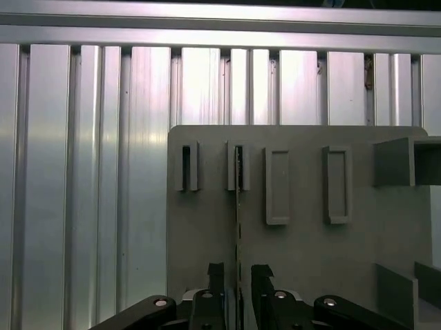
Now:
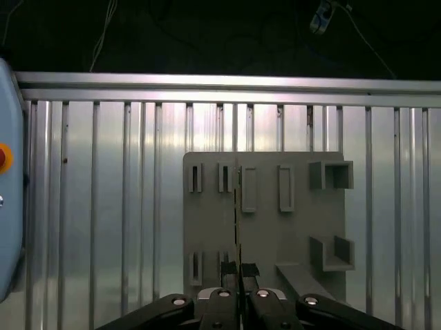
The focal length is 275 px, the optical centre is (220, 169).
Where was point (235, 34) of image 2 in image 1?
hidden
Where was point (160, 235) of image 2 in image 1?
[129, 265]
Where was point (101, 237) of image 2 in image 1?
[30, 269]
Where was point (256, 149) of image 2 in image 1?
[283, 124]
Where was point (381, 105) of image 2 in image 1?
out of view
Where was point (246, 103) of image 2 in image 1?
[268, 50]
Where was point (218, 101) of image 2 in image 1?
[223, 45]
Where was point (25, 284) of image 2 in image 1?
out of view
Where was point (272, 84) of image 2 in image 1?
[310, 19]
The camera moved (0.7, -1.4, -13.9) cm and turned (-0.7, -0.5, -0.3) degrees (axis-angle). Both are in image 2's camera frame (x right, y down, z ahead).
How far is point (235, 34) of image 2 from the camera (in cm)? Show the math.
Match in image 1: hidden, so can't triangulate
Estimated depth: about 118.7 cm
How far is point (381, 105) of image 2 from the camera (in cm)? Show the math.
Match in image 1: out of view, so can't triangulate
Estimated depth: about 36.4 cm
